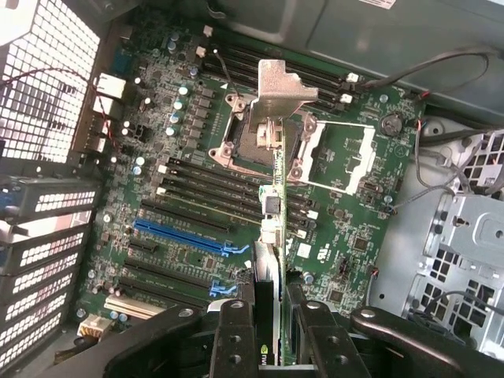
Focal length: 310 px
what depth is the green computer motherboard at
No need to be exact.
0.31 m
